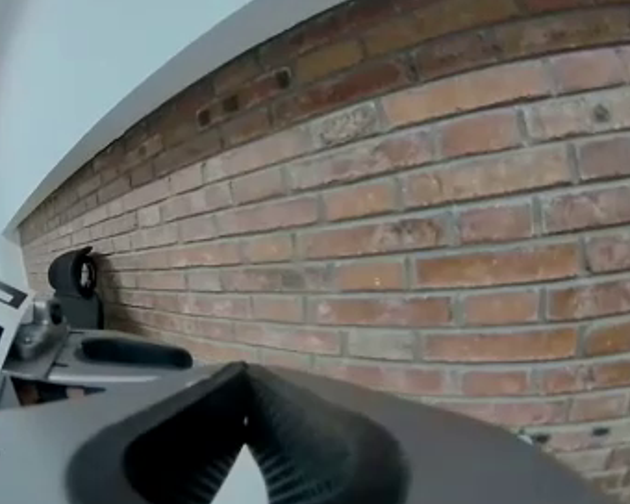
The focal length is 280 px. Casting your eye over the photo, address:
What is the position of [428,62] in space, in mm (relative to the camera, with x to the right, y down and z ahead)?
(171, -261, 344)

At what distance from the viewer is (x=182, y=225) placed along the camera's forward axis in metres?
0.595

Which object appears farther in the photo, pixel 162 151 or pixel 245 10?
pixel 162 151

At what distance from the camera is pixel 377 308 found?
17.61 inches

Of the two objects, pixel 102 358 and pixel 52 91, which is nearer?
pixel 102 358

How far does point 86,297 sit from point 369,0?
1027 millimetres

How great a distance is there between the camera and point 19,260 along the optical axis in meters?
1.467

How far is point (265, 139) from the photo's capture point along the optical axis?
1.540 ft

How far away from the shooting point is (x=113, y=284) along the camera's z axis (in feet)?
2.604

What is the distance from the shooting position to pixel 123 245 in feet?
2.376

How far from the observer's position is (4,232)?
128.2 centimetres

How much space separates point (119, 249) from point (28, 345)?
74.9cm

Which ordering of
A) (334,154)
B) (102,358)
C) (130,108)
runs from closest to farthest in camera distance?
(102,358) → (334,154) → (130,108)

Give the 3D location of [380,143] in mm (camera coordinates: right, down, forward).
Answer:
(100, -157, 398)

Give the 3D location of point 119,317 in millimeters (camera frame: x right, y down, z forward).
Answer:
(-665, 242, 815)

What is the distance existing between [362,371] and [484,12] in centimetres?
58.2

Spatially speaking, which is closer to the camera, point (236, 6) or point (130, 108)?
point (236, 6)

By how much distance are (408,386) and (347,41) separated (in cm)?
55.8

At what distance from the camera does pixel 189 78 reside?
0.431m

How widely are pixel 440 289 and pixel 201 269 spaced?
0.476 m

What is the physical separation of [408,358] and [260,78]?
1.771 ft

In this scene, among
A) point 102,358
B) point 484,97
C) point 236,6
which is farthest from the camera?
point 484,97

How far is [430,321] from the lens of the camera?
417 millimetres
